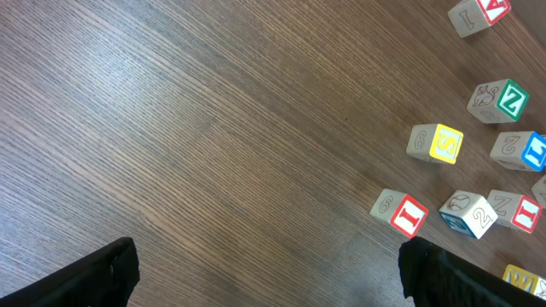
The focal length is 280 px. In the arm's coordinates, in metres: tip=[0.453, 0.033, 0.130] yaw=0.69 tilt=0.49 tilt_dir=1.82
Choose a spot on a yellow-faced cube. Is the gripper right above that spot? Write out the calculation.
Yellow-faced cube: pixel (435, 143)
Spot straight below the gripper: (235, 191)
Offset right in the picture ≈ 0.169 m
Offset up in the picture ≈ 0.042 m
Picture right, in the arm's axes = (cos(yaw), sin(yaw)) = (cos(0.69), sin(0.69)) = (0.771, 0.637)
Picture up, in the arm's axes = (-sin(yaw), cos(yaw)) = (-0.637, 0.771)
Move = offset right × picture right + offset up × picture up = 0.169 × (0.771, 0.637) + 0.042 × (-0.637, 0.771) = (0.104, 0.140) m
Goal = tip + move = (0.453, 0.033) + (0.104, 0.140) = (0.557, 0.173) m
Length of the move = √(0.104² + 0.140²) = 0.174 m
Lined up (within 0.02 m)? 0.174 ≥ 0.02, so no
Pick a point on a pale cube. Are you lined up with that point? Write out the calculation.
Pale cube: pixel (467, 212)
Spot straight below the gripper: (235, 191)
Offset right in the picture ≈ 0.209 m
Offset up in the picture ≈ -0.021 m
Picture right, in the arm's axes = (cos(yaw), sin(yaw)) = (cos(0.69), sin(0.69)) = (0.771, 0.637)
Picture up, in the arm's axes = (-sin(yaw), cos(yaw)) = (-0.637, 0.771)
Move = offset right × picture right + offset up × picture up = 0.209 × (0.771, 0.637) + (-0.021) × (-0.637, 0.771) = (0.175, 0.117) m
Goal = tip + move = (0.453, 0.033) + (0.175, 0.117) = (0.628, 0.150) m
Length of the move = √(0.175² + 0.117²) = 0.211 m
Lined up (within 0.02 m)? 0.211 ≥ 0.02, so no
